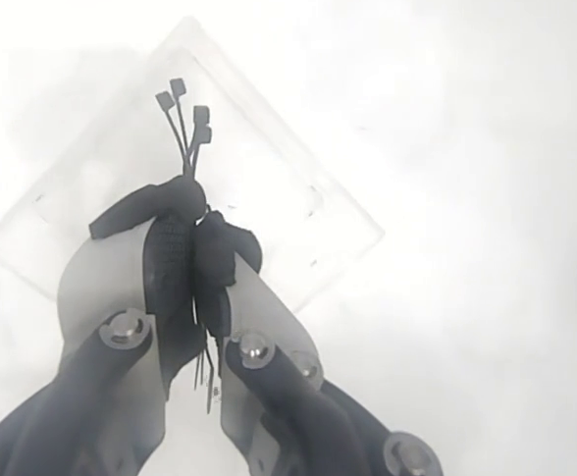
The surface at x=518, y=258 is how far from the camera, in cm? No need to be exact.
Looks like 23 centimeters.
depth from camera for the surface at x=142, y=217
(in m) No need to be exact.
Approximately 0.12 meters.
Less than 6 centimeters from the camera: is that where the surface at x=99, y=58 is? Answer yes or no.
No.
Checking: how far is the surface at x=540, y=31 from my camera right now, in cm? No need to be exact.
I'd estimate 19 centimeters.
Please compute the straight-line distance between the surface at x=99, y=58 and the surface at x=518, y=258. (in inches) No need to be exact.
About 8 inches apart.
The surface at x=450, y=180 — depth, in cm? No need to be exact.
Its depth is about 21 centimeters.
